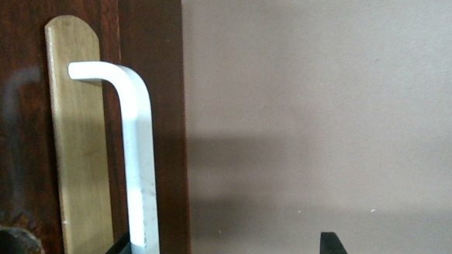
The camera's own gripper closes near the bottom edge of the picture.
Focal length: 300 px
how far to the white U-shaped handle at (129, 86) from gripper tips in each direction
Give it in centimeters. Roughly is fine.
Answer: 4 to the left, 9 up, 3 back
